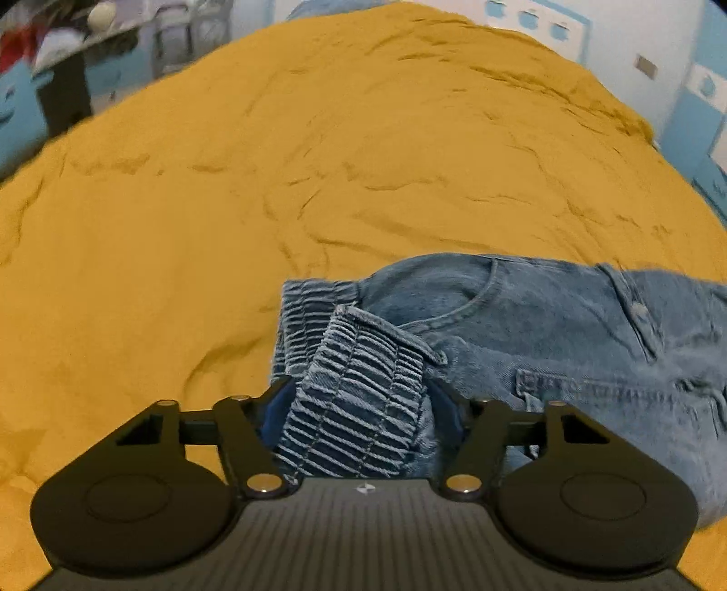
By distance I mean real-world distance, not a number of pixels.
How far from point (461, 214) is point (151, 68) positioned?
162.8 centimetres

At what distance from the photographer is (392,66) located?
0.69 m

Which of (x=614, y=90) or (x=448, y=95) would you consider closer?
(x=448, y=95)

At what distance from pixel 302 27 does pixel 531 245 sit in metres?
0.92

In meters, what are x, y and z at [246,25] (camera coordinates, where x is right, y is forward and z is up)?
(-0.604, 1.189, 1.396)

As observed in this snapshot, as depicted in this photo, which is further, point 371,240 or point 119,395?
point 371,240

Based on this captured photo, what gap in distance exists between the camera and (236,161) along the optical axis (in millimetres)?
328

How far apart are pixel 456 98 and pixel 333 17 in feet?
1.94

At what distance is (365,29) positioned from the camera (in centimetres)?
79.1

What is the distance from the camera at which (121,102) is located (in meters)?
0.36

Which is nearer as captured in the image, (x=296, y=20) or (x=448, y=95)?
(x=448, y=95)

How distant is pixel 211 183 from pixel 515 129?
534 mm

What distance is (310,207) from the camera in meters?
0.29

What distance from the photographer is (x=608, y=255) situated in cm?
32.1

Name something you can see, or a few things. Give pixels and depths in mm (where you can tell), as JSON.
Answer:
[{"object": "mustard bedspread", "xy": [273, 159], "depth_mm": 339}, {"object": "jeans", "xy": [523, 328]}]

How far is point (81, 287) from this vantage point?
0.19m

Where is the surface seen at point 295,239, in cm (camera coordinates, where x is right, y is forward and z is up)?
(-5.7, 26.2, 5.1)

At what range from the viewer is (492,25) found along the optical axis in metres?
1.10
